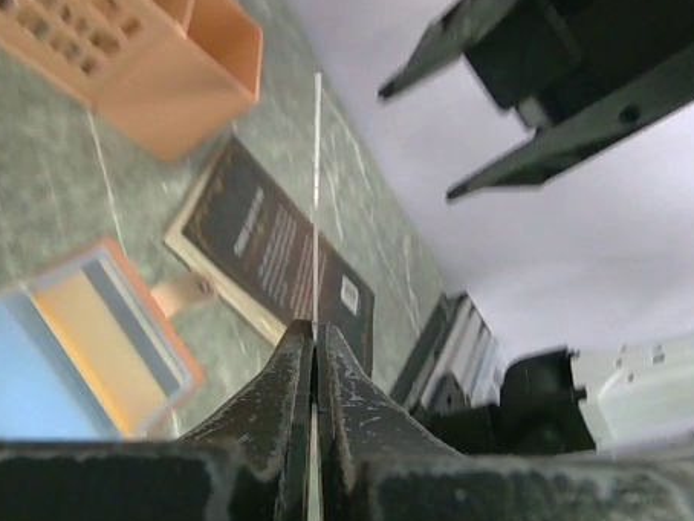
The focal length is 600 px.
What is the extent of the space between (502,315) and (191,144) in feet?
1.798

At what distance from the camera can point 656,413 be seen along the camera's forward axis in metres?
0.469

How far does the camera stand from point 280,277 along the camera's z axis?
0.459 m

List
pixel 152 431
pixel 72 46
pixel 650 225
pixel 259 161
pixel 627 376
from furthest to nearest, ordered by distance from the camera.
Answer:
pixel 650 225, pixel 259 161, pixel 627 376, pixel 72 46, pixel 152 431

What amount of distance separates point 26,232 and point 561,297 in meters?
0.659

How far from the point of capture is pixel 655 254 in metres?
0.728

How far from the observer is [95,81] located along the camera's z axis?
0.367m

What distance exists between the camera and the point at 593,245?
0.750m

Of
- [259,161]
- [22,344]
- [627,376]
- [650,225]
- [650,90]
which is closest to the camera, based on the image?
[650,90]

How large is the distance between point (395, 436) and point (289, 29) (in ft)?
2.296

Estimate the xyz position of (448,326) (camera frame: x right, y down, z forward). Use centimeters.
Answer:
(12.5, 8.2, 74.9)

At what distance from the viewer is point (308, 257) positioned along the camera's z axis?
507 millimetres

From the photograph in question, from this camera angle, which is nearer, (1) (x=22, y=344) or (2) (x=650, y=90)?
(2) (x=650, y=90)

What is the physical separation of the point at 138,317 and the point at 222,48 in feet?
0.715

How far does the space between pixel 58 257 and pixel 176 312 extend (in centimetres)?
8.0

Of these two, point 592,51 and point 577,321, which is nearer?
point 592,51

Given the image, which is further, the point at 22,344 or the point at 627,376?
the point at 627,376

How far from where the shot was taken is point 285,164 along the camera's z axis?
1.859ft

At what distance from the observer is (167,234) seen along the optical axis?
39.3cm

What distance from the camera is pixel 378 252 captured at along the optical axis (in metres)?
0.659

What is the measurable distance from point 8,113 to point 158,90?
3.48 inches

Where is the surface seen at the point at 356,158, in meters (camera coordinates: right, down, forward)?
(0.011, -0.122, 0.719)

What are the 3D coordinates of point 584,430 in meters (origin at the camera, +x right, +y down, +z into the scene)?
(0.189, 0.135, 0.480)
